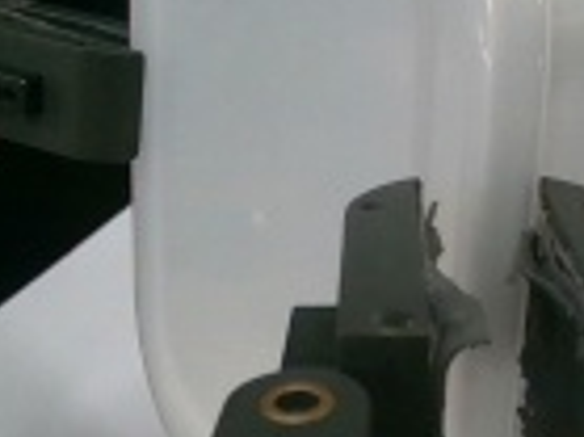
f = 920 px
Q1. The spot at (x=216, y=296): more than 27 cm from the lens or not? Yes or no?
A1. no

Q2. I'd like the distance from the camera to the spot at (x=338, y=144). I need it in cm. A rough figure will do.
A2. approx. 14 cm

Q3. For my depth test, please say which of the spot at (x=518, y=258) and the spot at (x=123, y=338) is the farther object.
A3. the spot at (x=123, y=338)

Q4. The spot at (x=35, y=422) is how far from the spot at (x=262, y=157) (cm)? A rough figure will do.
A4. approx. 34 cm

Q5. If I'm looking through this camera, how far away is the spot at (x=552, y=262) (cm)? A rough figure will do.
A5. approx. 9 cm

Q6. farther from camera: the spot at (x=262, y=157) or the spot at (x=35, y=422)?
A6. the spot at (x=35, y=422)

